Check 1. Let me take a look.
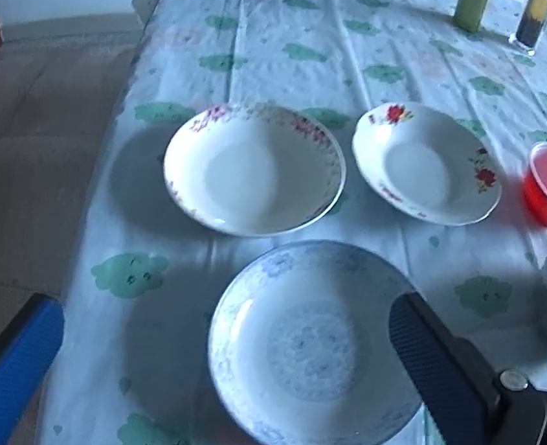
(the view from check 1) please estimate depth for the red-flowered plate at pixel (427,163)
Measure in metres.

Roughly 0.432 meters.

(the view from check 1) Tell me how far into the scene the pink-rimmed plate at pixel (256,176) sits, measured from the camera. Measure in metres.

Roughly 0.400 meters.

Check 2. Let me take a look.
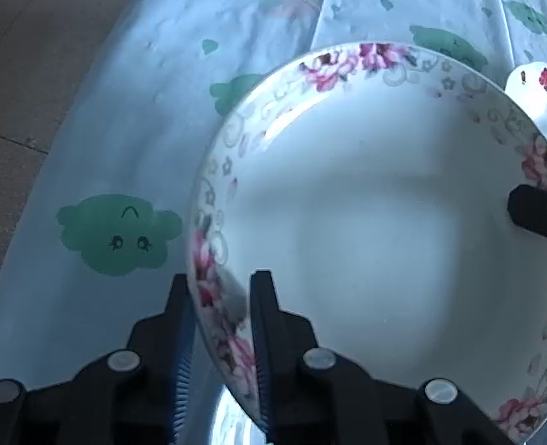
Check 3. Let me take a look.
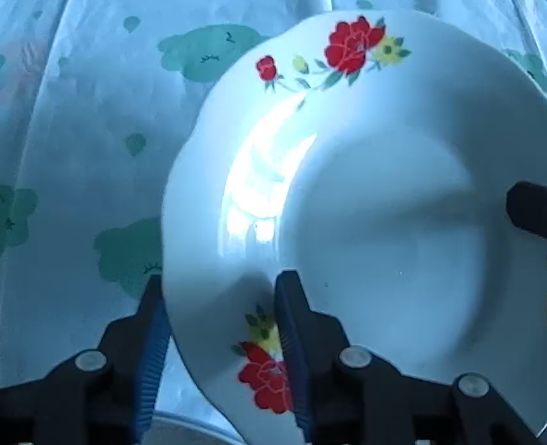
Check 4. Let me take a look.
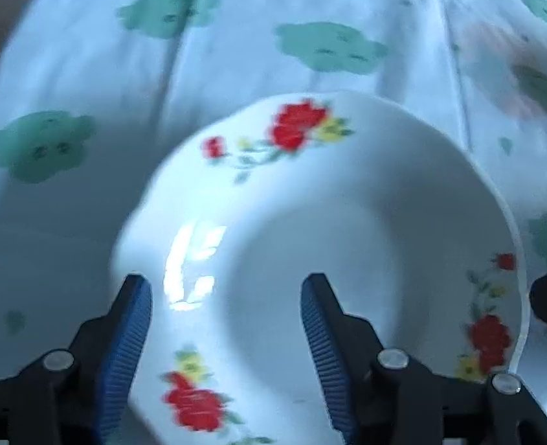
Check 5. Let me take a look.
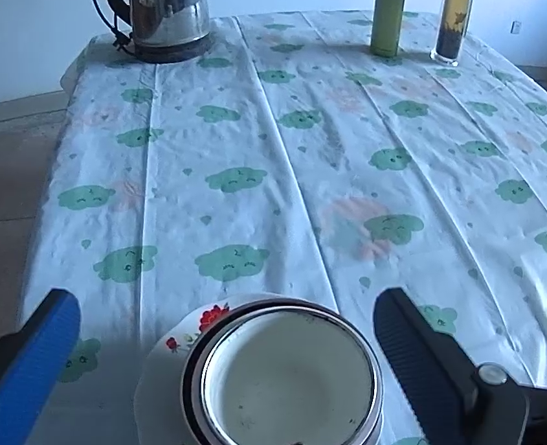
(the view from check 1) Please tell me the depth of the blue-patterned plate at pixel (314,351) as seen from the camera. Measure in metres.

Roughly 0.302 meters.

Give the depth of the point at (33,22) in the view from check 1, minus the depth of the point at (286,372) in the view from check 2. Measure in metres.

1.763 meters.

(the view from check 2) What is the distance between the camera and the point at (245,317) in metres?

Roughly 0.128 meters.

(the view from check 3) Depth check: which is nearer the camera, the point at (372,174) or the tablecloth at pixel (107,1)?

The point at (372,174).

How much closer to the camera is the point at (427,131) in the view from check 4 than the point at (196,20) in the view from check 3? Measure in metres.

0.049 meters.

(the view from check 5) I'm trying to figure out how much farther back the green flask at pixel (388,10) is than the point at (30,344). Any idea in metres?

Roughly 0.588 meters.

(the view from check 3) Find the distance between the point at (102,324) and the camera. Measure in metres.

Roughly 0.179 meters.

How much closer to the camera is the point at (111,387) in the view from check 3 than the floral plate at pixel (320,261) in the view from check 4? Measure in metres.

0.110 meters.

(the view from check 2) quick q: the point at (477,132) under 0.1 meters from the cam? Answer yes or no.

No.

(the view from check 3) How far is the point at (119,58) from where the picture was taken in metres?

Roughly 0.209 meters.

